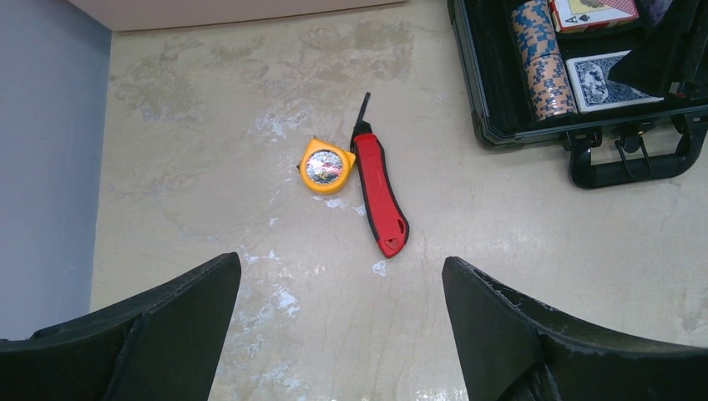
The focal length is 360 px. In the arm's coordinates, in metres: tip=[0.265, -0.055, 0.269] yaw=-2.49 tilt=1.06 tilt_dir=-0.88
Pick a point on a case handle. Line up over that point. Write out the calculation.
Case handle: pixel (665, 166)
Going straight down, the gripper lands at: (366, 274)
Offset right in the picture: about 0.322 m
Offset up in the picture: about 0.114 m
Picture right, in the arm's axes = (cos(yaw), sin(yaw)) = (cos(-2.49), sin(-2.49)) = (-0.795, -0.606)
Picture up, in the arm's axes = (-sin(yaw), cos(yaw)) = (0.606, -0.795)
Move = offset right * picture right + offset up * picture up = 0.322 * (-0.795, -0.606) + 0.114 * (0.606, -0.795) = (-0.187, -0.286) m
Goal = tip + move = (0.265, -0.055) + (-0.187, -0.286) = (0.078, -0.341) m
Length of the move = sqrt((-0.187)^2 + (-0.286)^2) = 0.342 m
Lined up already (within 0.02 m)? 0.342 >= 0.02, so no
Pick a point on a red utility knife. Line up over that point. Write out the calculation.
Red utility knife: pixel (386, 220)
Going straight down, the gripper lands at: (366, 274)
Offset right in the picture: about 0.023 m
Offset up in the picture: about 0.057 m
Picture right, in the arm's axes = (cos(yaw), sin(yaw)) = (cos(-2.49), sin(-2.49)) = (-0.795, -0.606)
Picture up, in the arm's axes = (-sin(yaw), cos(yaw)) = (0.606, -0.795)
Move = offset right * picture right + offset up * picture up = 0.023 * (-0.795, -0.606) + 0.057 * (0.606, -0.795) = (0.016, -0.059) m
Goal = tip + move = (0.265, -0.055) + (0.016, -0.059) = (0.281, -0.114) m
Length of the move = sqrt(0.016^2 + (-0.059)^2) = 0.061 m
Lined up already (within 0.02 m)? 0.061 >= 0.02, so no
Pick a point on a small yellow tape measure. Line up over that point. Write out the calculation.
Small yellow tape measure: pixel (328, 162)
Going straight down, the gripper lands at: (366, 274)
Offset right in the picture: about -0.042 m
Offset up in the picture: about 0.123 m
Picture right, in the arm's axes = (cos(yaw), sin(yaw)) = (cos(-2.49), sin(-2.49)) = (-0.795, -0.606)
Picture up, in the arm's axes = (-sin(yaw), cos(yaw)) = (0.606, -0.795)
Move = offset right * picture right + offset up * picture up = -0.042 * (-0.795, -0.606) + 0.123 * (0.606, -0.795) = (0.108, -0.072) m
Goal = tip + move = (0.265, -0.055) + (0.108, -0.072) = (0.373, -0.127) m
Length of the move = sqrt(0.108^2 + (-0.072)^2) = 0.130 m
Lined up already (within 0.02 m)? 0.130 >= 0.02, so no
